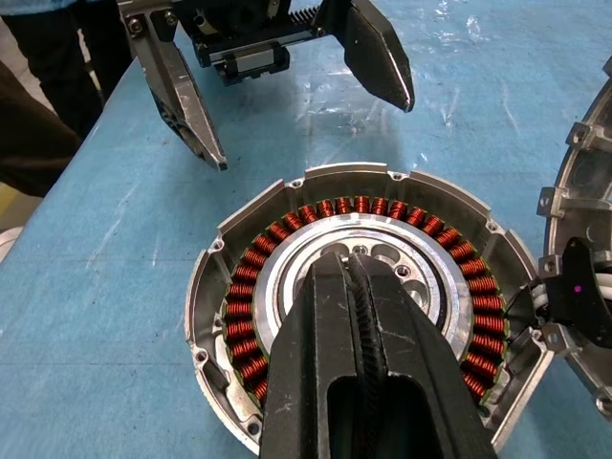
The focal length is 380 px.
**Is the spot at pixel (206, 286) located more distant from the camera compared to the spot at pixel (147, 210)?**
no

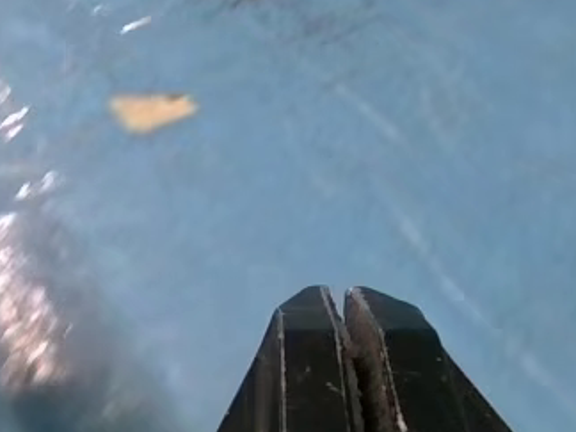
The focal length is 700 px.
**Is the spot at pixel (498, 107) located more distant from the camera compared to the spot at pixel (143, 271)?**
yes

